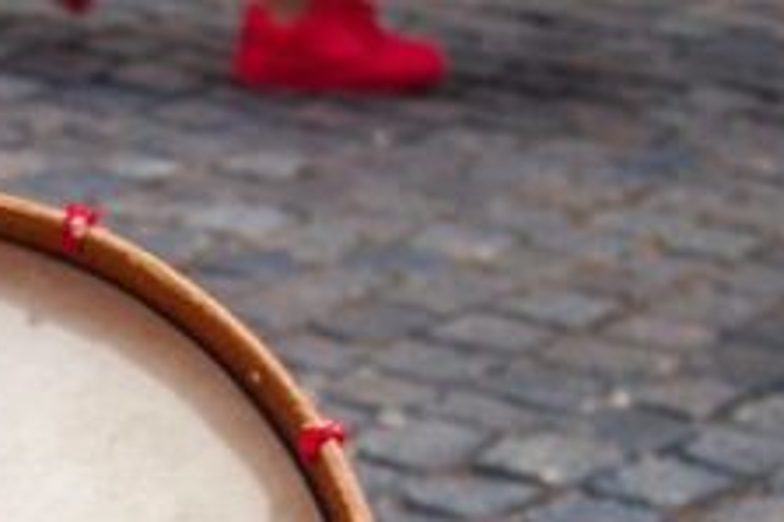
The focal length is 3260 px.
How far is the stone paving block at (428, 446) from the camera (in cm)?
497.1
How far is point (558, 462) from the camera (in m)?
4.926
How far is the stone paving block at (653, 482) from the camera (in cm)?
483.2
